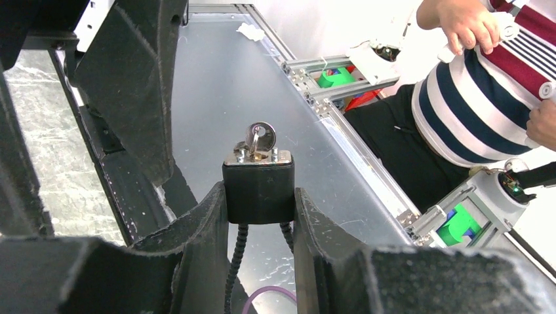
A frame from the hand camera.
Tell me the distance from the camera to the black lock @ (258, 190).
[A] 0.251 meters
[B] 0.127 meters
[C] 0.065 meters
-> B
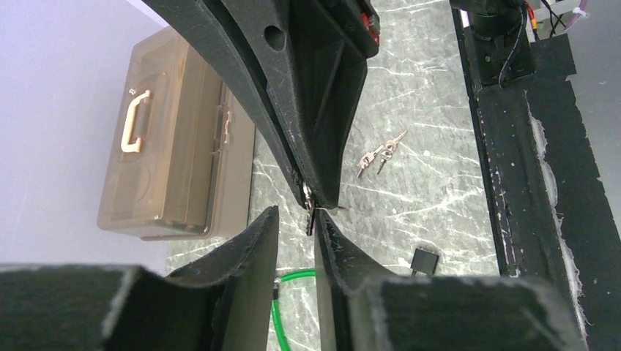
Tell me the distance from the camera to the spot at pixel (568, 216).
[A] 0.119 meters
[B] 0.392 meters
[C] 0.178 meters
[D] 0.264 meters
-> B
